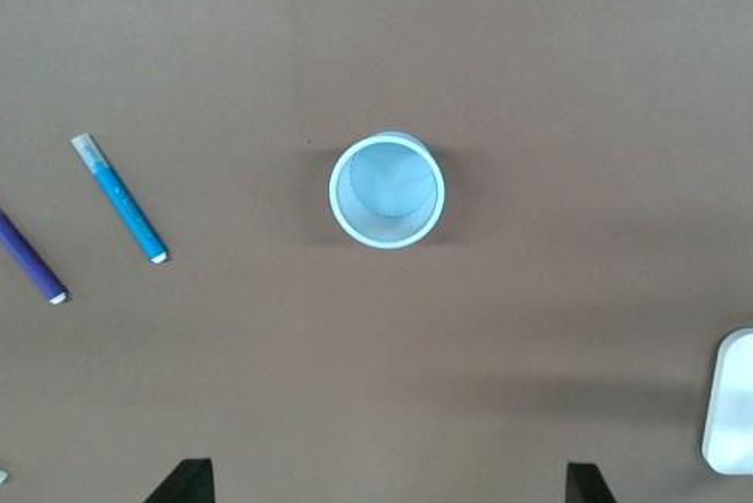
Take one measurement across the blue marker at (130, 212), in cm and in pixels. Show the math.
Physical size ≈ 13.4 cm
Edge pixels: (78, 136), (163, 260)
Apparent size = sqrt((163 - 78)^2 + (260 - 136)^2) = 150 px
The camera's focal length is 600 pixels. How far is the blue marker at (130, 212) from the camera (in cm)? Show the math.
Distance from the camera = focal length * physical size / apparent size = 600 * 13.4 / 150 = 53.6 cm
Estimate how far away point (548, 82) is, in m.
0.541
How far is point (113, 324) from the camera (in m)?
0.597
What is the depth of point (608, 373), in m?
0.628
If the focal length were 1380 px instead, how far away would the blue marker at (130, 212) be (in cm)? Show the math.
Distance from the camera = focal length * physical size / apparent size = 1380 * 13.4 / 150 = 123.3 cm
